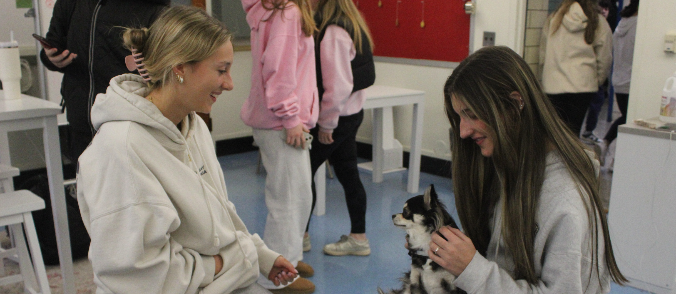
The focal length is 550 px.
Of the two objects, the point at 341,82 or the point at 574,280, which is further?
the point at 341,82

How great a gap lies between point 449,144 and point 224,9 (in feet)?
7.51

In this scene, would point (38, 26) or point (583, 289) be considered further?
point (38, 26)

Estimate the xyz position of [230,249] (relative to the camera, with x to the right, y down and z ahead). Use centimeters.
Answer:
(-30, 28, 151)

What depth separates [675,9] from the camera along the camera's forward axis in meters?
2.73

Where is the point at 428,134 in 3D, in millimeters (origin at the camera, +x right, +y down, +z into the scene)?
(774, -105, 4707)

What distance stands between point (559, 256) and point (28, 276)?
224 centimetres

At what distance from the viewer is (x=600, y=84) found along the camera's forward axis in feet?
13.5

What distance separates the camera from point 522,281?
1274 millimetres

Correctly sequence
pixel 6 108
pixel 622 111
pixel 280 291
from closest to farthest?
pixel 6 108, pixel 280 291, pixel 622 111

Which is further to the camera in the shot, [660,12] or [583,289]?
[660,12]

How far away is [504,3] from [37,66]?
3.41 m

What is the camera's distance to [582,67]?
3.90 metres

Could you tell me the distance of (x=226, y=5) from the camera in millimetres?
4859

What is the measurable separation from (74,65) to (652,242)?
8.89ft

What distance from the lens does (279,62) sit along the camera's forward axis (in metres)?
2.25

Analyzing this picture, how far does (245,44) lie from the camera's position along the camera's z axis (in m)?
5.15

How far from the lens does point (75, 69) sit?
2260 millimetres

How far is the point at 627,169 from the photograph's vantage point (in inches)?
104

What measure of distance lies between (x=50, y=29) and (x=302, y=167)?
1213 mm

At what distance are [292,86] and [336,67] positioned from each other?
38 cm

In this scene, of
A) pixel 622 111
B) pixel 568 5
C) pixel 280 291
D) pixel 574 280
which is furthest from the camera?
pixel 622 111

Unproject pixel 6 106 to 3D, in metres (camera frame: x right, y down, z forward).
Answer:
(-1.32, -0.16, 2.19)
